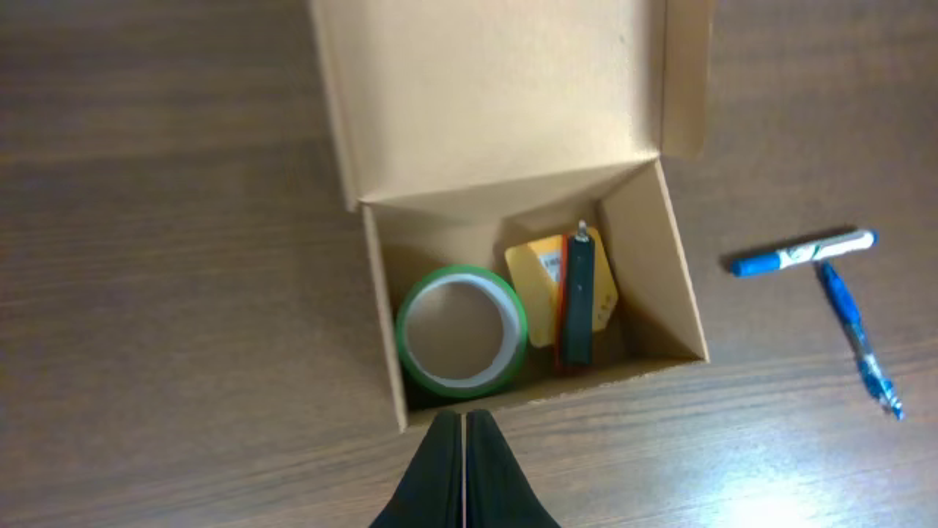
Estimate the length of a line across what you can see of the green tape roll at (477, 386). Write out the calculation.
Real span: about 9.0 cm
Edges: (461, 266), (461, 398)
Span in the image = 398 - 266 = 132 px
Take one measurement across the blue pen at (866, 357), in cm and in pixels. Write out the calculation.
Real span: about 14.2 cm
Edges: (823, 262), (892, 414)
Span in the image = sqrt((892 - 823)^2 + (414 - 262)^2) = 167 px
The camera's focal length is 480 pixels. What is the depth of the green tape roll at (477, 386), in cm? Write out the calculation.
Depth = focal length * real span / span in the image = 480 * 9.0 / 132 = 32.7 cm
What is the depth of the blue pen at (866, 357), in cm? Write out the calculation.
Depth = focal length * real span / span in the image = 480 * 14.2 / 167 = 40.8 cm
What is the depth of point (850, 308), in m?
0.408
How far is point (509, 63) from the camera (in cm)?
26.7
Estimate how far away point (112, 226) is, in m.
0.357
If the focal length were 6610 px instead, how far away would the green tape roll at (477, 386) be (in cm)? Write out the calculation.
Depth = focal length * real span / span in the image = 6610 * 9.0 / 132 = 450.7 cm
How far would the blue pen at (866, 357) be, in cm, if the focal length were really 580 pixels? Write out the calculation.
Depth = focal length * real span / span in the image = 580 * 14.2 / 167 = 49.3 cm
